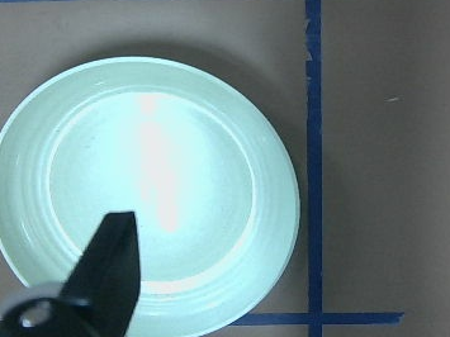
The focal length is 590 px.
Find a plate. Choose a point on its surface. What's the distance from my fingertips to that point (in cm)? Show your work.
Where the fingertips would meet: at (314, 225), depth ≈ 15.9 cm
Plate: at (151, 137), depth ≈ 38.3 cm
Ahead = object depth - fingertip depth = 38.3 - 15.9 = 22.4 cm
Right of the fingertips ≈ -9.0 cm
Down from the fingertips ≈ -0.3 cm
Straight-line distance = √(ahead² + right² + down²) = √(22.4² + (-9.0)² + (-0.3)²) = 24.1 cm
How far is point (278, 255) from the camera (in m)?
0.387
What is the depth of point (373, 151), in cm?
39.0
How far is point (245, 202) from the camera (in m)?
0.392
